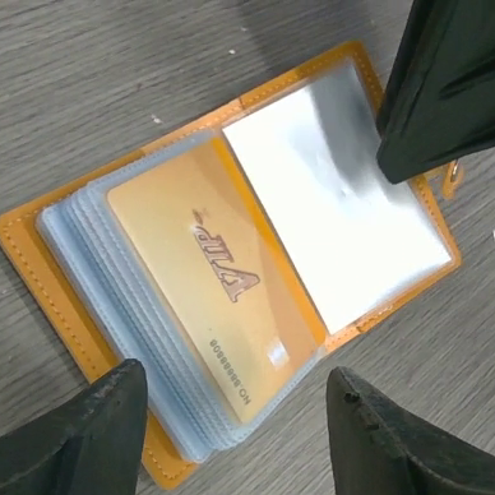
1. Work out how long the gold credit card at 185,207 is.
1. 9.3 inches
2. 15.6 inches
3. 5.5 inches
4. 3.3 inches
4. 3.3 inches
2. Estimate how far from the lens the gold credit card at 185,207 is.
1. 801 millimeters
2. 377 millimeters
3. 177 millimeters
3. 177 millimeters
